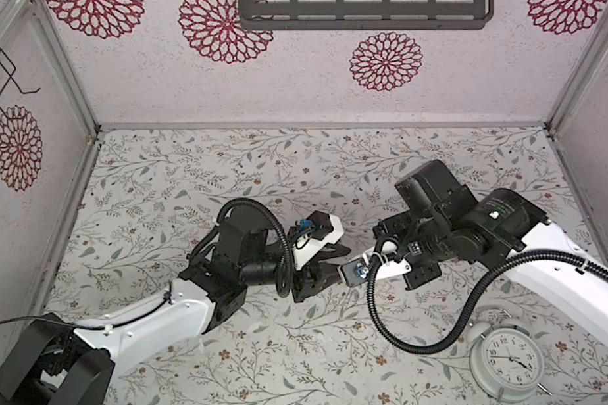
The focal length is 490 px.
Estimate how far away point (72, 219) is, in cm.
107.7
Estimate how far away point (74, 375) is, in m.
0.436
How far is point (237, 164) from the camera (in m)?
1.163
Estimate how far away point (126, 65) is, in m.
1.144
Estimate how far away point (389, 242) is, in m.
0.652
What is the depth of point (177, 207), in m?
1.086
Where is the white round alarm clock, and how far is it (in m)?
(506, 363), 0.826 m
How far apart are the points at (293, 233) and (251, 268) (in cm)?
9.0
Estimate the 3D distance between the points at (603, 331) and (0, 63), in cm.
96.1
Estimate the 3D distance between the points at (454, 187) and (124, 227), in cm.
73.5
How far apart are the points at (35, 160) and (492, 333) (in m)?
0.966
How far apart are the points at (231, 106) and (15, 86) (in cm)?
49.5
